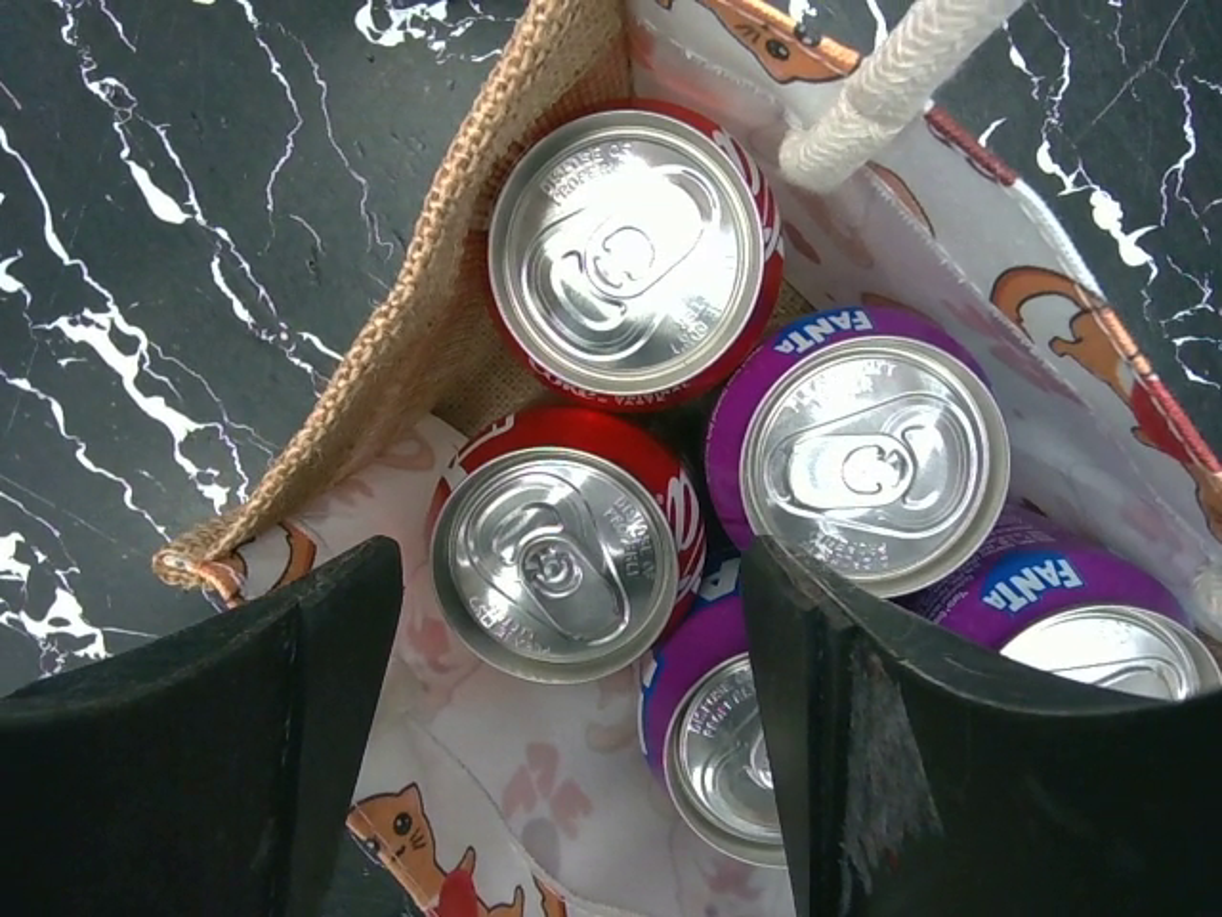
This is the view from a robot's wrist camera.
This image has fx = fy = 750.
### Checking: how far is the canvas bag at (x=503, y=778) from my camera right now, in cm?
18.5 cm.

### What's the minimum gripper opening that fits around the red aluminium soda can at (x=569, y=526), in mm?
58 mm.

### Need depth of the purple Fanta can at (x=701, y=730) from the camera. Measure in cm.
16.5 cm.

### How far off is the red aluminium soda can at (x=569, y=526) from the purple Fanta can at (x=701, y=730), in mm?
55 mm.

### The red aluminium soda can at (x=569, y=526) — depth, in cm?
15.4 cm.

